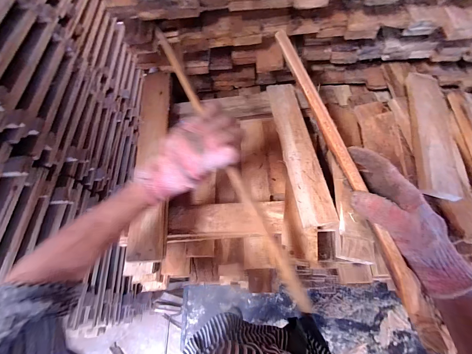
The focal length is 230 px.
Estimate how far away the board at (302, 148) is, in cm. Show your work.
Opposite edges: (279, 84), (322, 227)
Actual size ~ 33.2 cm
Apparent size = sqrt((322 - 279)**2 + (227 - 84)**2) = 149 px
Distance from the camera = focal length * actual size / apparent size = 230 * 33.2 / 149 = 51.2 cm
